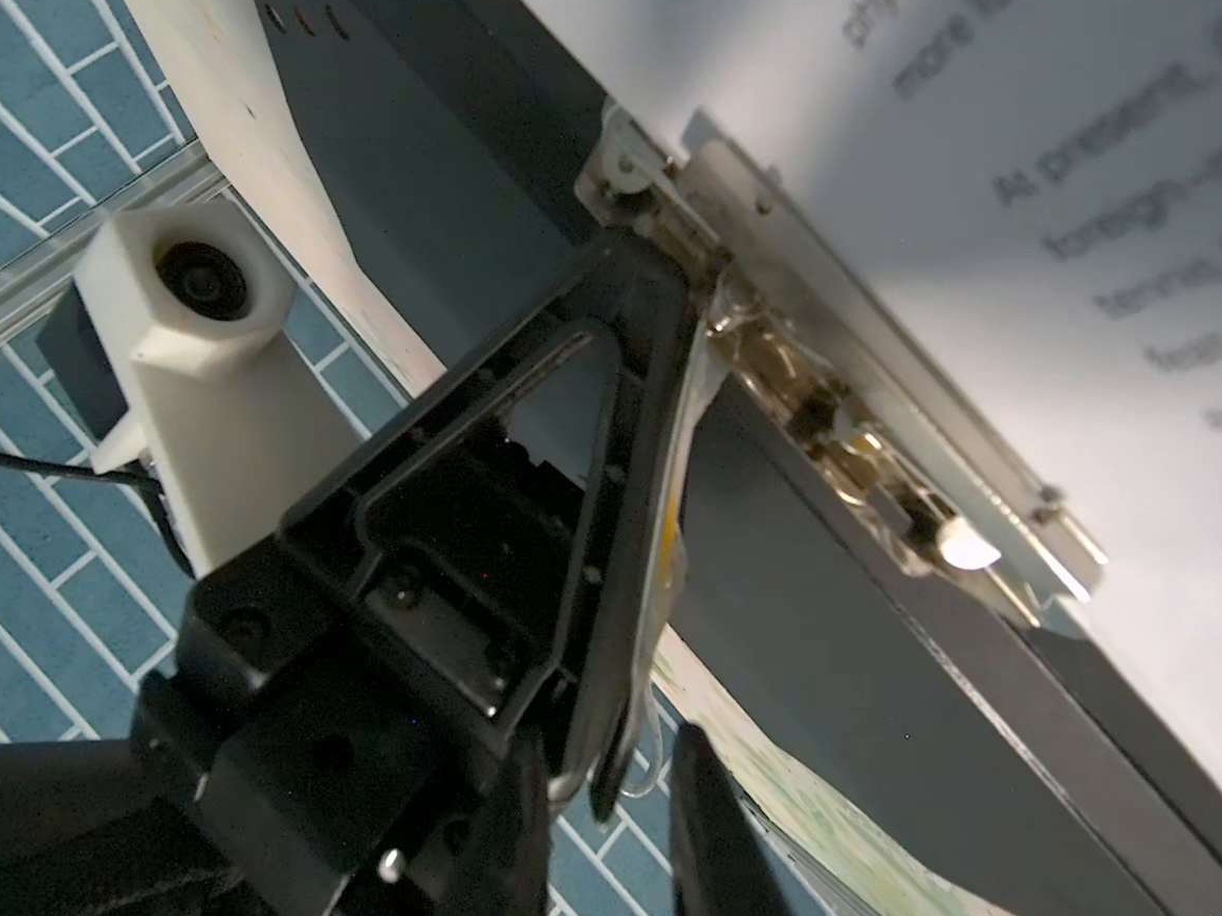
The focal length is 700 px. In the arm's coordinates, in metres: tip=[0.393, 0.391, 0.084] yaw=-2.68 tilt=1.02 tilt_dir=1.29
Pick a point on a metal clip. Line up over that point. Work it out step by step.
Metal clip: pixel (860, 375)
Where the gripper would land: (850, 465)
Offset right in the image ≈ -0.008 m
Offset up in the image ≈ 0.020 m
Image right, in the arm's axes = (cos(yaw), sin(yaw)) = (cos(-2.68), sin(-2.68)) = (-0.895, -0.445)
Image up, in the arm's axes = (-sin(yaw), cos(yaw)) = (0.445, -0.895)
Move = offset right × image right + offset up × image up = -0.008 × (-0.895, -0.445) + 0.020 × (0.445, -0.895) = (0.016, -0.014) m
New position = tip + move = (0.393, 0.391) + (0.016, -0.014) = (0.409, 0.377) m
Distance to move = √(0.016² + (-0.014)²) = 0.021 m
Lined up already (within 0.02 m)? 0.021 ≥ 0.02, so no
